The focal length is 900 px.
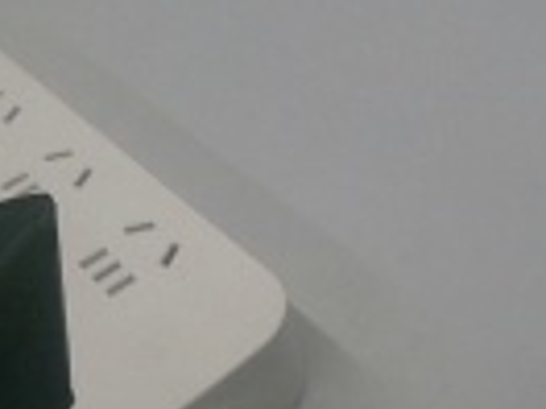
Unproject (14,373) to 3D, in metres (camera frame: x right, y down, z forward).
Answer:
(-0.023, 0.015, 0.083)

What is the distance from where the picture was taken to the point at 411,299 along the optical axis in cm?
25.2

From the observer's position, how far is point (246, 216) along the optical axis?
28.2 centimetres

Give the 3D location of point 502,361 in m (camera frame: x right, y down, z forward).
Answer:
(0.060, 0.041, 0.234)

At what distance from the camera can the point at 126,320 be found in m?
0.22

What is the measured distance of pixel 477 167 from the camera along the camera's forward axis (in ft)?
0.94

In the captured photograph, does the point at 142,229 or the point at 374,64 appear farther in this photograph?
the point at 374,64

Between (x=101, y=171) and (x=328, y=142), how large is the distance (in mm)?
83

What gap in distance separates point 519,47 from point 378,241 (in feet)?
0.36

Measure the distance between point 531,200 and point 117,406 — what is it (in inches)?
5.68

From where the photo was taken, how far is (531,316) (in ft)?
0.80

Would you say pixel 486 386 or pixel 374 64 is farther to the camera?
pixel 374 64

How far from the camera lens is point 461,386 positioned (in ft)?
0.75

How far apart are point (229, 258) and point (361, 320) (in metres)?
0.05

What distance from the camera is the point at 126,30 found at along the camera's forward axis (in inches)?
14.38

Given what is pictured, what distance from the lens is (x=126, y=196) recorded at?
0.25 metres

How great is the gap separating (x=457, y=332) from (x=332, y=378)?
0.04 m

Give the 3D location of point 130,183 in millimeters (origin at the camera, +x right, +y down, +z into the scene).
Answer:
(-39, -6, 250)

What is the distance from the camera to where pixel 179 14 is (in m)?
0.37
